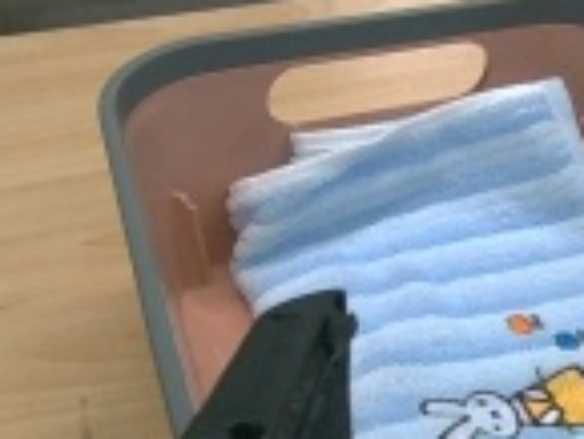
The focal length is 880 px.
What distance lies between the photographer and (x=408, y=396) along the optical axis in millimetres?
259

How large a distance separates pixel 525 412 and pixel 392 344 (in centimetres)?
4.8

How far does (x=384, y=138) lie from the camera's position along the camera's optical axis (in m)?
0.311

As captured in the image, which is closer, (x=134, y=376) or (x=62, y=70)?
(x=134, y=376)

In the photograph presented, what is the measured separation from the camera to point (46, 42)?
0.491 m

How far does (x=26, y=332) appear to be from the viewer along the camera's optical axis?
12.64 inches

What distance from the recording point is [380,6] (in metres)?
0.516

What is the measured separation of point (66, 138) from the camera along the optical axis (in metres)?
0.417

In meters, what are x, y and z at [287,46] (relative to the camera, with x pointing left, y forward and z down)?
(0.000, 0.305, -0.057)

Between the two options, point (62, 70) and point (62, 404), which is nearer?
point (62, 404)

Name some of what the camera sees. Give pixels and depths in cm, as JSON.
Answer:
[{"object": "folded blue towel", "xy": [537, 432], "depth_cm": 24.5}]

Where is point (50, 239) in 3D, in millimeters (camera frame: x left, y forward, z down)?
(92, 361, 9)

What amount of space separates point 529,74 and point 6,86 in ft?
0.846

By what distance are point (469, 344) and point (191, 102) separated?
0.121 m

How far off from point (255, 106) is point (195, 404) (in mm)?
154

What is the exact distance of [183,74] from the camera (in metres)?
0.297

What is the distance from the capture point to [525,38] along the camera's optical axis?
0.320 meters

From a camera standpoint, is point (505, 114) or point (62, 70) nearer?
point (505, 114)
